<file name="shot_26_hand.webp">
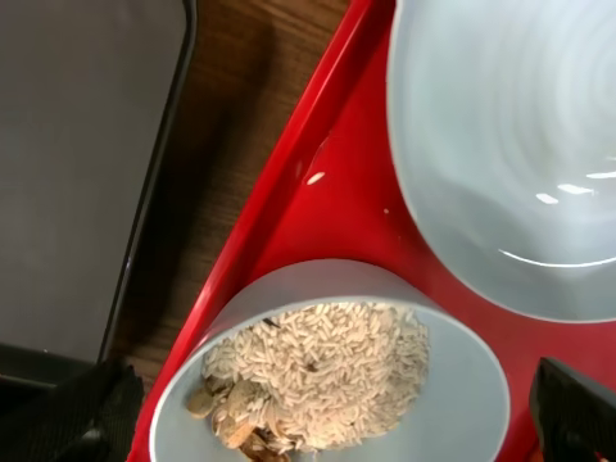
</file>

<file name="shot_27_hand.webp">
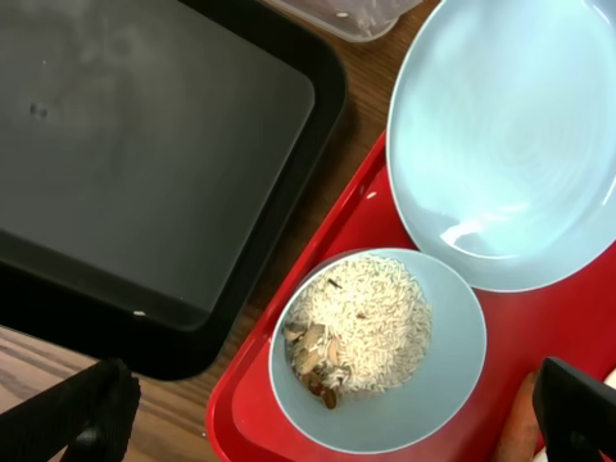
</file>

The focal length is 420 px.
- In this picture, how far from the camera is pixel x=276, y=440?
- Pixel x=276, y=440 sits about 275 mm away.
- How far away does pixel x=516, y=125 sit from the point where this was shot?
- The camera is 247 mm from pixel x=516, y=125.
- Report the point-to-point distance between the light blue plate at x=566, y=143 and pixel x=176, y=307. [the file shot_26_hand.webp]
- 163 mm
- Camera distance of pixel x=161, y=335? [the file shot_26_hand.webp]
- It's roughly 175 mm from the lens.
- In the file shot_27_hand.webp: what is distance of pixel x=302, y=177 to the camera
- Roughly 211 mm from the viewpoint.
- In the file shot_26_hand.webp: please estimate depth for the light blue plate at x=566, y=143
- Approximately 149 mm.
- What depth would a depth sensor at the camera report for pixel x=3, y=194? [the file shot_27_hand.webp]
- It's 228 mm away.
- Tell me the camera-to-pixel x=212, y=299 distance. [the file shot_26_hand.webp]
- Depth: 152 mm.
